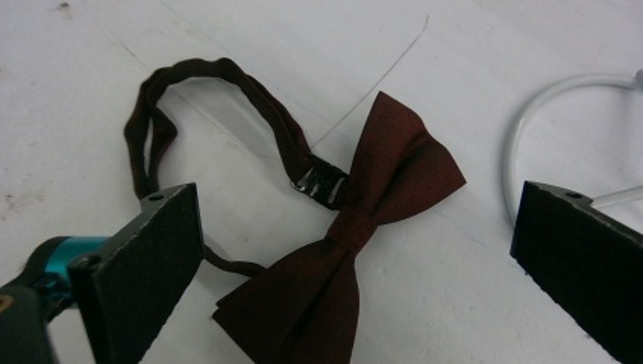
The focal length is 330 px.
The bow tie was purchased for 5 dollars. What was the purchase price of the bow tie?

The purchase price of the bow tie was 5 dollars.

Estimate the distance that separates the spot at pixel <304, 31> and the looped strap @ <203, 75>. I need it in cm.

6.1

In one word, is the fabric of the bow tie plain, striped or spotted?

Plain

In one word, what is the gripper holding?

Nothing

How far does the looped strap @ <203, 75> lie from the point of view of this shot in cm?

17.0

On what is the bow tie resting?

The bow tie is resting on a white surface.

